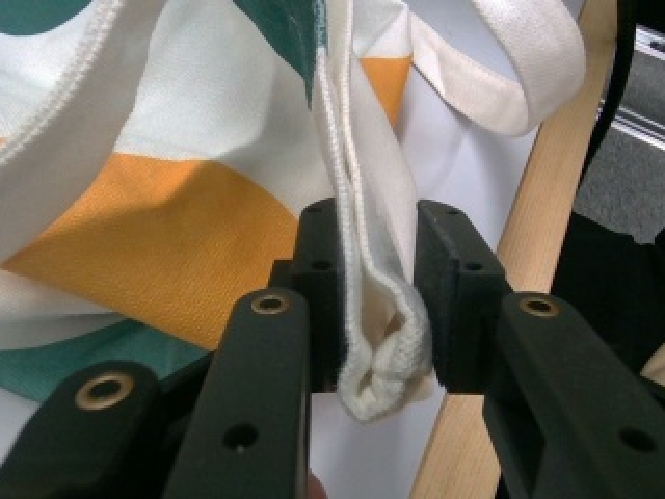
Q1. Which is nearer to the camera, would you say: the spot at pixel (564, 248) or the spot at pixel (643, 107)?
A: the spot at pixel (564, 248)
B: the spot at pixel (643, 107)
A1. A

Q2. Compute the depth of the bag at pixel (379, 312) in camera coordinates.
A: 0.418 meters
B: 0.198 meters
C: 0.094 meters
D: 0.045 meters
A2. C

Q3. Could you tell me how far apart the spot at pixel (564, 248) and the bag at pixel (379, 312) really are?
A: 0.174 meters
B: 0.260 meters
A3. B

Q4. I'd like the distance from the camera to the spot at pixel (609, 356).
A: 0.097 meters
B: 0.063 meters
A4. B

